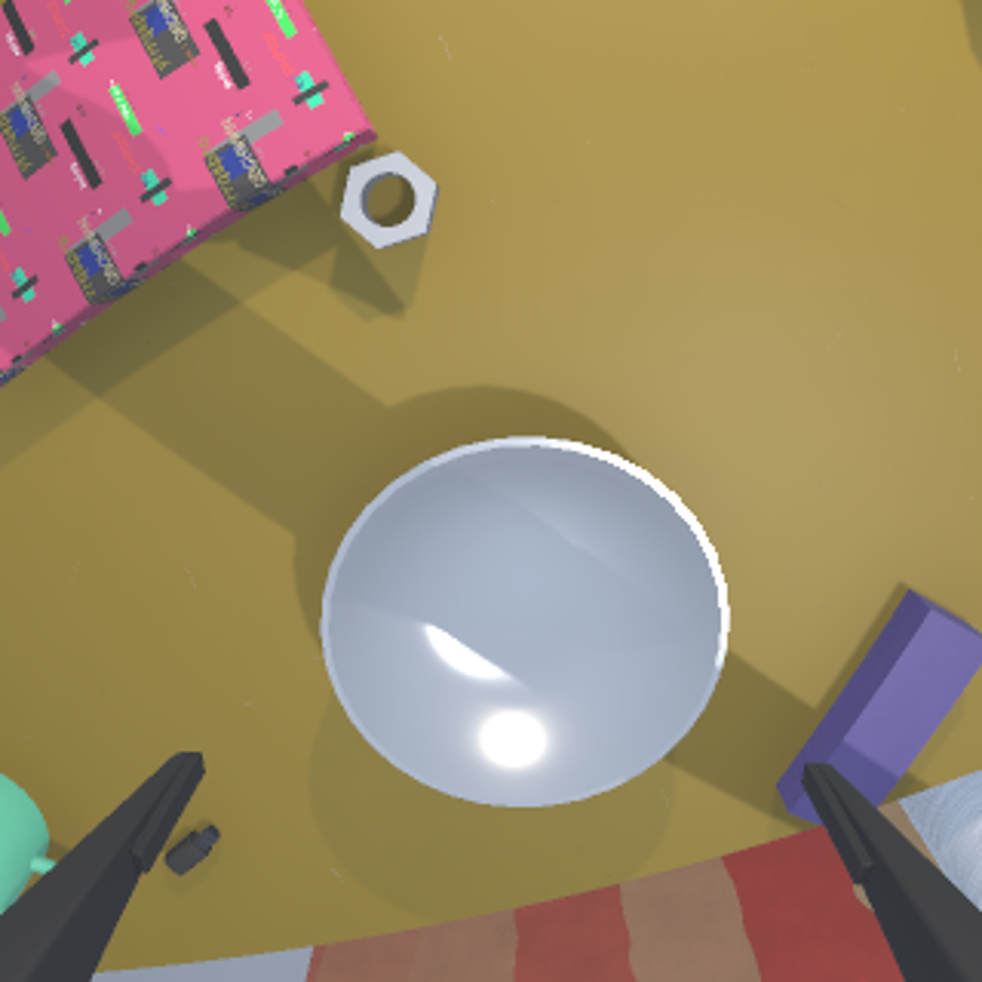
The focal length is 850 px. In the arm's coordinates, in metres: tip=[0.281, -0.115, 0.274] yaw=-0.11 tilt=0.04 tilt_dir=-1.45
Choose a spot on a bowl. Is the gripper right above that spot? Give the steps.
Bowl: at (526, 621)
Spot straight below the gripper: (503, 464)
Error right in the image ≈ 0.011 m
Error up in the image ≈ -0.072 m
Image right, in the arm's axes = (cos(yaw), sin(yaw)) = (cos(-0.11), sin(-0.11)) = (0.994, -0.110)
Image up, in the arm's axes = (-sin(yaw), cos(yaw)) = (0.110, 0.994)
Move = error right × image right + error up × image up = 0.011 × (0.994, -0.110) + (-0.072) × (0.110, 0.994) = (0.003, -0.073) m
Goal = tip + move = (0.281, -0.115) + (0.003, -0.073) = (0.284, -0.188) m
Distance to move = √(0.003² + (-0.073)²) = 0.073 m
Lined up (within 0.02 m)? 0.073 ≥ 0.02, so no
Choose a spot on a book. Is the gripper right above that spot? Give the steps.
Book: at (105, 127)
Spot straight below the gripper: (503, 464)
Error right in the image ≈ -0.151 m
Error up in the image ≈ 0.132 m
Image right, in the arm's axes = (cos(yaw), sin(yaw)) = (cos(-0.11), sin(-0.11)) = (0.994, -0.110)
Image up, in the arm's axes = (-sin(yaw), cos(yaw)) = (0.110, 0.994)
Move = error right × image right + error up × image up = -0.151 × (0.994, -0.110) + 0.132 × (0.110, 0.994) = (-0.136, 0.148) m
Goal = tip + move = (0.281, -0.115) + (-0.136, 0.148) = (0.145, 0.033) m
Distance to move = √((-0.136)² + 0.148²) = 0.201 m
Lined up (within 0.02 m)? 0.201 ≥ 0.02, so no
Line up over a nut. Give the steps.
Nut: at (363, 191)
Spot straight below the gripper: (503, 464)
Error right in the image ≈ -0.053 m
Error up in the image ≈ 0.102 m
Image right, in the arm's axes = (cos(yaw), sin(yaw)) = (cos(-0.11), sin(-0.11)) = (0.994, -0.110)
Image up, in the arm's axes = (-sin(yaw), cos(yaw)) = (0.110, 0.994)
Move = error right × image right + error up × image up = -0.053 × (0.994, -0.110) + 0.102 × (0.110, 0.994) = (-0.041, 0.107) m
Goal = tip + move = (0.281, -0.115) + (-0.041, 0.107) = (0.240, -0.008) m
Distance to move = √((-0.041)² + 0.107²) = 0.115 m
Lined up before moving (within 0.02 m)? 0.115 ≥ 0.02, so no
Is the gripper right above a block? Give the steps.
Block: at (891, 704)
Spot straight below the gripper: (503, 464)
Error right in the image ≈ 0.176 m
Error up in the image ≈ -0.103 m
Image right, in the arm's axes = (cos(yaw), sin(yaw)) = (cos(-0.11), sin(-0.11)) = (0.994, -0.110)
Image up, in the arm's axes = (-sin(yaw), cos(yaw)) = (0.110, 0.994)
Move = error right × image right + error up × image up = 0.176 × (0.994, -0.110) + (-0.103) × (0.110, 0.994) = (0.164, -0.122) m
Goal = tip + move = (0.281, -0.115) + (0.164, -0.122) = (0.445, -0.237) m
Distance to move = √(0.164² + (-0.122)²) = 0.204 m
Lined up (within 0.02 m)? 0.204 ≥ 0.02, so no
